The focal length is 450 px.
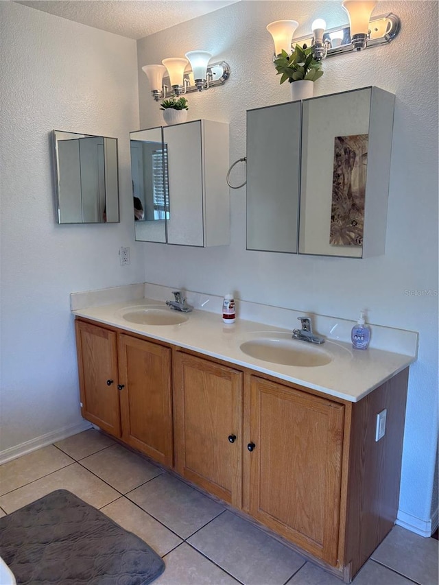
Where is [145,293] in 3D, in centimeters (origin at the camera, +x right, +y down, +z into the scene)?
(-51, 1, 306)

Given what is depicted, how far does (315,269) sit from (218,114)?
1011 millimetres

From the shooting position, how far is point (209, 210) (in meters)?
2.34

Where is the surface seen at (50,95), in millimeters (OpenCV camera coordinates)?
(-923, -1075, 2447)

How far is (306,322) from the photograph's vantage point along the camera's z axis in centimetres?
207

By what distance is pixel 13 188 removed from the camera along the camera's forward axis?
237 centimetres

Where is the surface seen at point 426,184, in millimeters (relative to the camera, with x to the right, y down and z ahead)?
(805, -419, 1744)

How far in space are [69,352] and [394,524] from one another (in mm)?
1967

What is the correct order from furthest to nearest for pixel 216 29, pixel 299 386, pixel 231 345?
pixel 216 29, pixel 231 345, pixel 299 386

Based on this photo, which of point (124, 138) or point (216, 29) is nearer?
point (216, 29)

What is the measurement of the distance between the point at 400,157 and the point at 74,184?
1.73 metres

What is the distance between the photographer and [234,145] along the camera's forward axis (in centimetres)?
236

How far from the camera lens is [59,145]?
2.48 m

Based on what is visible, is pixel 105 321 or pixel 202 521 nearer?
pixel 202 521

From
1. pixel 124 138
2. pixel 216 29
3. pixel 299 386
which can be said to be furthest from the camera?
pixel 124 138

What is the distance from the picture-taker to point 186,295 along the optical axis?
276cm

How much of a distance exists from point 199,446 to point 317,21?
75.8 inches

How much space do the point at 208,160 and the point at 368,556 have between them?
192 cm

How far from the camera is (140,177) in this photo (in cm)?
261

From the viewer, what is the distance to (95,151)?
265 cm

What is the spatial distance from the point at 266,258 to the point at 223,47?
1.13 m

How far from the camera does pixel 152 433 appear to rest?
7.61ft

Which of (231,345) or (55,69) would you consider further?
(55,69)
